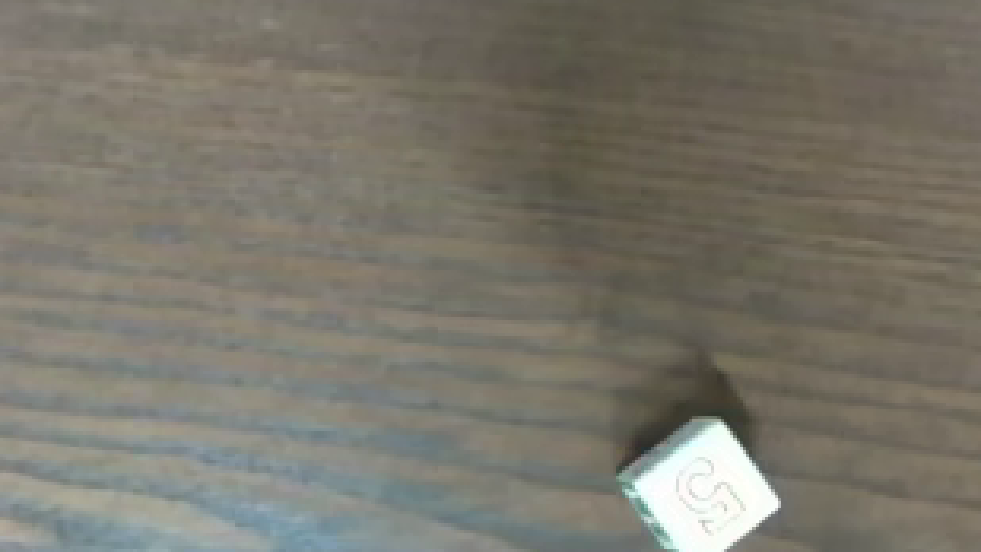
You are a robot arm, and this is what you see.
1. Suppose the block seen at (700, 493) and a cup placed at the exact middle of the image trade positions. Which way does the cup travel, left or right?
right
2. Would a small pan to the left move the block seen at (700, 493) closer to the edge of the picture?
yes
